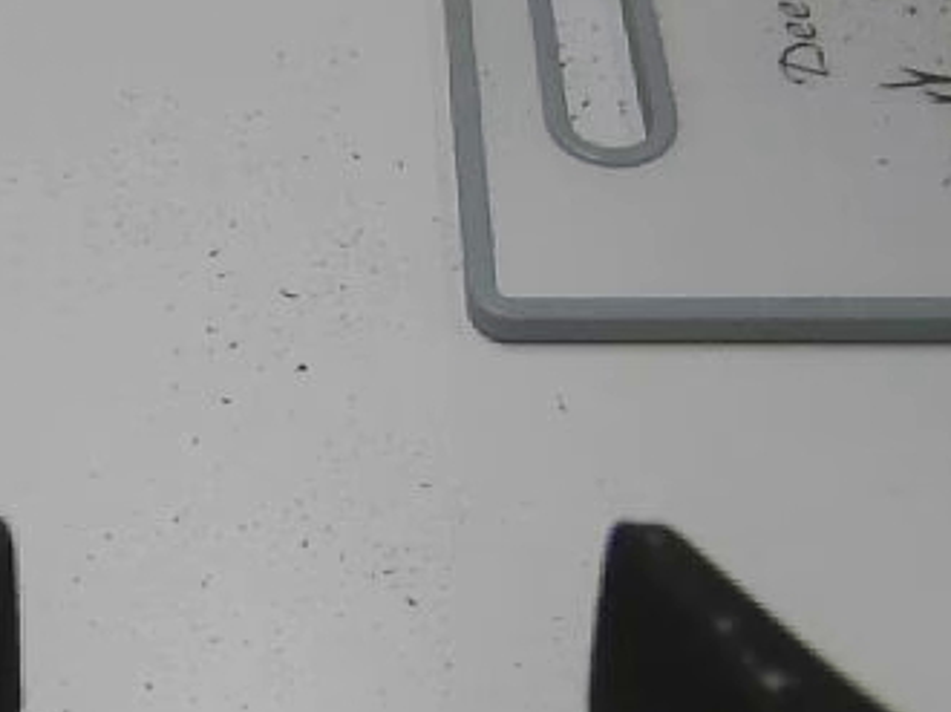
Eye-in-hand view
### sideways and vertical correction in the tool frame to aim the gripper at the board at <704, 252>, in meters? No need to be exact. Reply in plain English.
It's 0.12 m right and 0.07 m down in the gripper's frame.

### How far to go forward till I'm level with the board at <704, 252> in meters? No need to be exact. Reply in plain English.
About 0.28 m.

